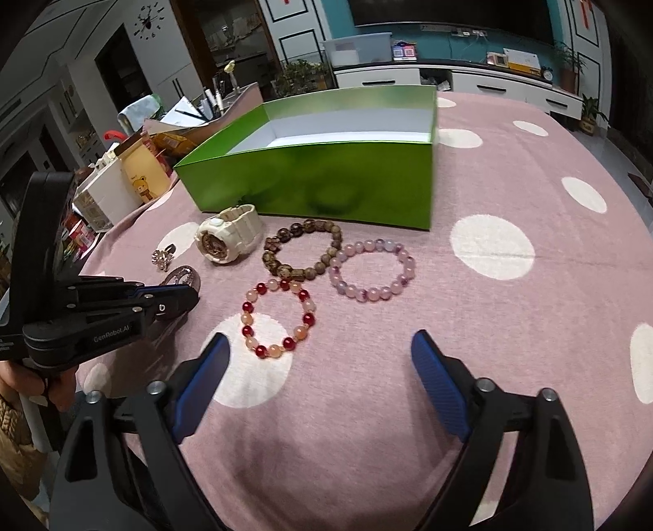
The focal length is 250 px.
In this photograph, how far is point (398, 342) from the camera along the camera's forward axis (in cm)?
13.9

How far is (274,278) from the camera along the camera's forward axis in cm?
19.0

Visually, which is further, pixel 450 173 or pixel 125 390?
pixel 450 173

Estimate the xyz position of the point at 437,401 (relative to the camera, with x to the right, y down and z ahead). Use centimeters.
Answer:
(4.4, 5.3, 8.2)

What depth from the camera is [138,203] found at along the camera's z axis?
411 mm

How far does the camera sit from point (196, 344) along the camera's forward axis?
0.552 feet

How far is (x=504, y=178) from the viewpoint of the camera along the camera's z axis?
210 millimetres

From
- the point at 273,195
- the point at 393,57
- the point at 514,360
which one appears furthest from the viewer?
the point at 393,57

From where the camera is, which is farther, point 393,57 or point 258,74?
point 258,74

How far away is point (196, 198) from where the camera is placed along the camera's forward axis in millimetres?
276

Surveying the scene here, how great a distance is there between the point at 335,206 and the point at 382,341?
0.380ft

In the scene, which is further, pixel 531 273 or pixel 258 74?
pixel 258 74

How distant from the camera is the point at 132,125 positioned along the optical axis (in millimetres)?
439

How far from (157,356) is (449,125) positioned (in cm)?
46.7

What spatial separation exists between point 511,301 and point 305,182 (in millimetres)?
178

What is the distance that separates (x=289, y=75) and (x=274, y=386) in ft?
7.002

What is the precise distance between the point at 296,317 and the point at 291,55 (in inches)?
91.17

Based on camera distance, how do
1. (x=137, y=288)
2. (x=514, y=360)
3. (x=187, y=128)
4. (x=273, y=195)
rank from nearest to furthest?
(x=514, y=360) → (x=137, y=288) → (x=273, y=195) → (x=187, y=128)

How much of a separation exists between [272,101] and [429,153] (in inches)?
12.58

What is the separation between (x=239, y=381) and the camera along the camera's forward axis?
0.470ft

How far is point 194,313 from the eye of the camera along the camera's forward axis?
189 millimetres

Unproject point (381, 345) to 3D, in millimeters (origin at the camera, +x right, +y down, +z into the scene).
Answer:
(32, 47, 140)

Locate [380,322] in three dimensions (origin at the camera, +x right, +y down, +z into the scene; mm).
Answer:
(33, 35, 150)
